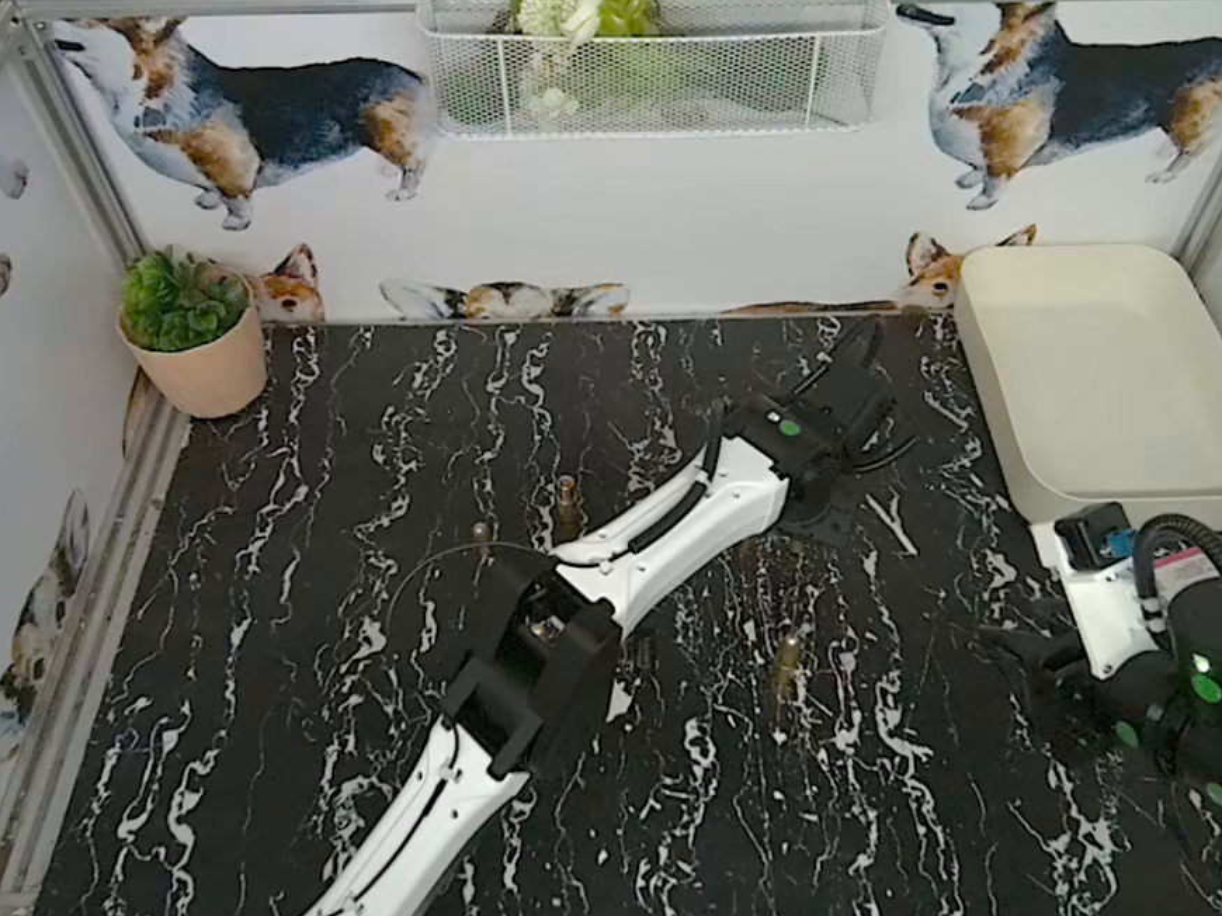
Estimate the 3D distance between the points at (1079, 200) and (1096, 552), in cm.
70.8
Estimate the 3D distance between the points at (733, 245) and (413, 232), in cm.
36.4
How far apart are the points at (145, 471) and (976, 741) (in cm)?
88.9
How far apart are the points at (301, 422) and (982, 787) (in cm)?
77.3
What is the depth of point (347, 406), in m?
1.169
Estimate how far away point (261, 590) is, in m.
1.018
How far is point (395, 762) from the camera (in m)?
0.903
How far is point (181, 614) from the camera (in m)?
1.001
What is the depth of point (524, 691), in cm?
64.6
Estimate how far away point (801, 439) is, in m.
0.749
